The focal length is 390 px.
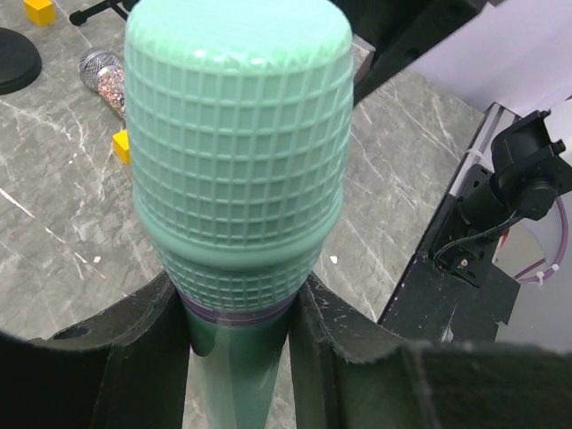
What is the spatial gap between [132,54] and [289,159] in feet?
0.094

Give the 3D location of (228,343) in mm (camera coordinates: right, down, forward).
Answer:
(-16, 36, 107)

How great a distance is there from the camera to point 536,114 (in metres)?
0.408

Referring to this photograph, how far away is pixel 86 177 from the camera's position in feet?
1.303

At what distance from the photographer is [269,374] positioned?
133 millimetres

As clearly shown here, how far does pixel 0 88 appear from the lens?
1.364 feet

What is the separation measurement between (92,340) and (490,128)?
71.3 centimetres

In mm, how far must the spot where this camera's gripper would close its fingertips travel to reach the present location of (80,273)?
265

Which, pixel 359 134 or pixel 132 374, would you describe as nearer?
pixel 132 374

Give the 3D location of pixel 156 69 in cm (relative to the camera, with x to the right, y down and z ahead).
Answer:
(-1.8, -2.1, 5.4)

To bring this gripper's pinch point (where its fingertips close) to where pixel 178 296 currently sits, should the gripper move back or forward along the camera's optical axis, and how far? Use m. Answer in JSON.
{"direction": "back", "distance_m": 0.047}

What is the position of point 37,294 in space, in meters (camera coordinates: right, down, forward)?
(-0.219, 0.071, 0.324)

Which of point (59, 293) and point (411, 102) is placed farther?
point (411, 102)

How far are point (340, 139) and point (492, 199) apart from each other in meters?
0.454

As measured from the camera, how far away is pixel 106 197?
0.392 metres

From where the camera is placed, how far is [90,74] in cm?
43.0

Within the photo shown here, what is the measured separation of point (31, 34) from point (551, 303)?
74.1 cm

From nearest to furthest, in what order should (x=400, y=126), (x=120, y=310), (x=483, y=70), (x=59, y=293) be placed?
1. (x=120, y=310)
2. (x=59, y=293)
3. (x=400, y=126)
4. (x=483, y=70)

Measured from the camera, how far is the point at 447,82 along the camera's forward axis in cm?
71.6

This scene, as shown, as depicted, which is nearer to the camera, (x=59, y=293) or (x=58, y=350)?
(x=58, y=350)

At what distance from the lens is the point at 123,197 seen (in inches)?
15.67

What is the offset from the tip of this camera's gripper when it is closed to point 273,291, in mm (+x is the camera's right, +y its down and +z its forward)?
(13, -1, -61)

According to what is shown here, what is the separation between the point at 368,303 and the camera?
0.415m

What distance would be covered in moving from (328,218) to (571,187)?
1.421ft

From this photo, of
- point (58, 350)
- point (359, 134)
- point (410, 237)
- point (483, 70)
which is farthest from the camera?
point (483, 70)

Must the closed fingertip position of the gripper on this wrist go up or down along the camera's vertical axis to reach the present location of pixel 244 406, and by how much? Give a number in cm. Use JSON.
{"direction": "down", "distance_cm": 5.3}

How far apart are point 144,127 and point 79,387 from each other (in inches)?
1.52
